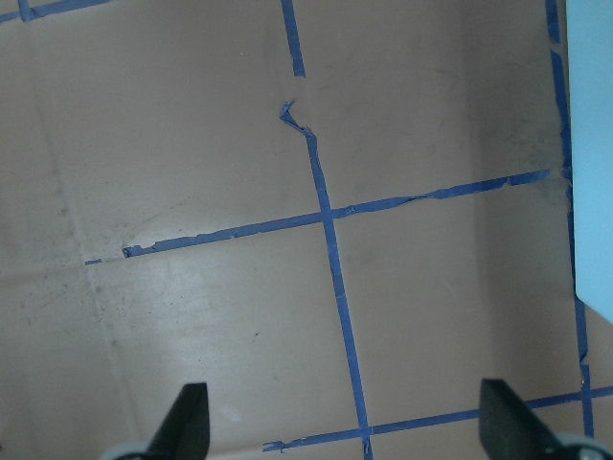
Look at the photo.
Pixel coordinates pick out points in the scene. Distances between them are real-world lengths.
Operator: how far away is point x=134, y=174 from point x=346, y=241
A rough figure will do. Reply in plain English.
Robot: 22 centimetres or so.
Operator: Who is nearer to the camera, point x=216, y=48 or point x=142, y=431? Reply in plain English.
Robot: Should be point x=216, y=48.
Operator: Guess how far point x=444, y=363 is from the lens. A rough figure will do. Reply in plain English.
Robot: About 47 centimetres.
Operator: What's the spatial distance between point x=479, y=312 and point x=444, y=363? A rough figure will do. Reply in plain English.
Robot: Looks like 7 centimetres.
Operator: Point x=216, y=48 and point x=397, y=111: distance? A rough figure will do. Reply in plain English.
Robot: That's roughly 18 centimetres.
